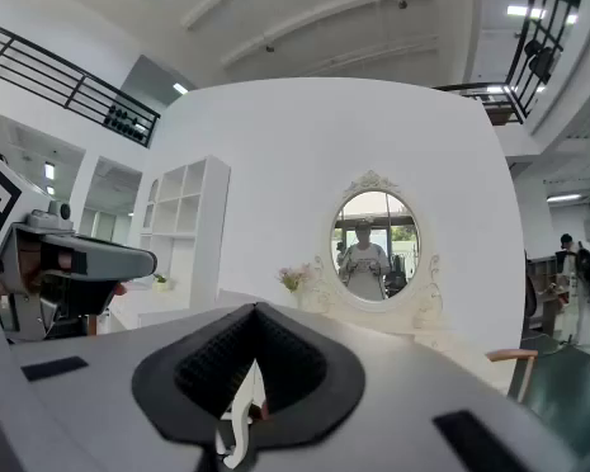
Work out which of pixel x=221, y=93 and pixel x=286, y=47 is closer to the camera. Pixel x=221, y=93
Compute the depth of pixel x=317, y=182 in camera coordinates. Roughly is fine. ~118 centimeters
Measure how far pixel x=221, y=93 and pixel x=223, y=193 are from each other. Roughly is fine. ~148 centimeters
Which is farther from the spot the photo was taken from, pixel x=275, y=298 or pixel x=378, y=258? Pixel x=275, y=298
the depth at pixel x=223, y=193? Roughly is fine. ~147 centimeters
Next, the distance between pixel x=286, y=47 and pixel x=428, y=136. Roughly is fine. ~444 centimeters
Estimate the distance between the camera and pixel x=428, y=136. Roughly is fine. ~94 centimeters
